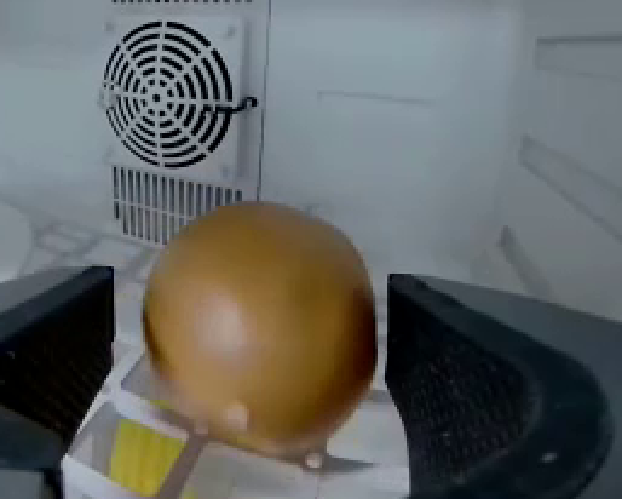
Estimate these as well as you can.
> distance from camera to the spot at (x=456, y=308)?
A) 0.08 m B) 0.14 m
A)
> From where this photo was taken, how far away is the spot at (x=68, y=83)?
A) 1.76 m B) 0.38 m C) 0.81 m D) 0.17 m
D)
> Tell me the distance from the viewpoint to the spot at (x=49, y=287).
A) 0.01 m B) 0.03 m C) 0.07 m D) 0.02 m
C)
